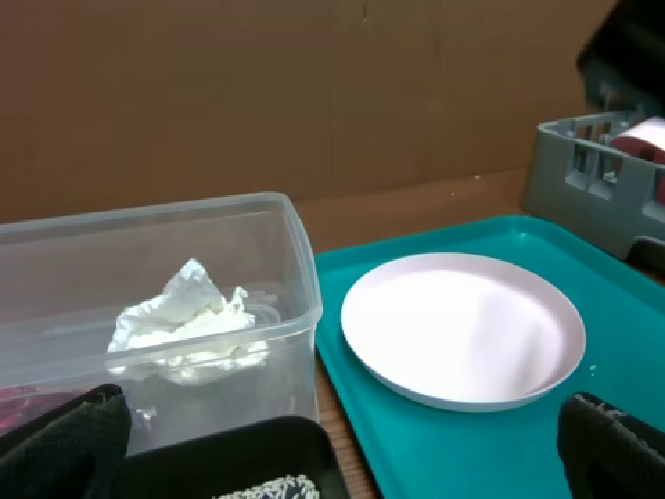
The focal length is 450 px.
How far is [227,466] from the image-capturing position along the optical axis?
0.25 m

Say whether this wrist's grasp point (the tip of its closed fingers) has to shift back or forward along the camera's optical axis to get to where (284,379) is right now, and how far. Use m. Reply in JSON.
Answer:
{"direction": "forward", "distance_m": 0.146}

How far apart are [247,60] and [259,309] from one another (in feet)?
0.99

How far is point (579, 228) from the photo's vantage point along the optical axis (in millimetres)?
509

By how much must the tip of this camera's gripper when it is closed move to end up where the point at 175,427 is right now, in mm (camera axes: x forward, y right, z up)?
(142, -85, -59)

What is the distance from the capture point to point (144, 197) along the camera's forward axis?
1.861 feet

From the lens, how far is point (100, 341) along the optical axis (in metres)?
0.38

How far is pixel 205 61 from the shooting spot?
0.51 meters

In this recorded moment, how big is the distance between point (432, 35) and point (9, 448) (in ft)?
1.99

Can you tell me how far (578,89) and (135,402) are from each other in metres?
0.71

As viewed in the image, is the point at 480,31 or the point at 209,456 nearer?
the point at 209,456

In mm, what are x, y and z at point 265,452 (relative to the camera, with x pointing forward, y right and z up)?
(248, -37, -112)

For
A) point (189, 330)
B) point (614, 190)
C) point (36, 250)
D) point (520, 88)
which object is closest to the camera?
point (189, 330)

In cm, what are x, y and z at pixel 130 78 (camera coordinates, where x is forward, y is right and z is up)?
(50.3, -22.3, 18.9)

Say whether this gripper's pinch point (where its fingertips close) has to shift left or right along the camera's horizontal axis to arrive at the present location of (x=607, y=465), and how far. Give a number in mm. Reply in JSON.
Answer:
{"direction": "right", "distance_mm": 47}

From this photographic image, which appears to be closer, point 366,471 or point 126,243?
point 366,471

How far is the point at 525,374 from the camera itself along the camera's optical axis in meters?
0.31

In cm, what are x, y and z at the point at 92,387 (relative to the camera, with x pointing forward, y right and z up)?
(21.3, -11.3, -6.5)

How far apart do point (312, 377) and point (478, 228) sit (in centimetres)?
31.4

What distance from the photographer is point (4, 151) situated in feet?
1.66

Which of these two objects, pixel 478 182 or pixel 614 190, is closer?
pixel 614 190

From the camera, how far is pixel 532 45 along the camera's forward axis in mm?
605

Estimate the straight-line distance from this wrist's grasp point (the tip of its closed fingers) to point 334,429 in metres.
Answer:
0.21

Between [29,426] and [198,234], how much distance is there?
307 mm

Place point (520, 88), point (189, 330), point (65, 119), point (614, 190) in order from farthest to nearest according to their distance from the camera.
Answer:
point (520, 88), point (65, 119), point (614, 190), point (189, 330)

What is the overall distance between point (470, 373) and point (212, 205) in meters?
0.23

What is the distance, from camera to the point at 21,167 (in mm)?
516
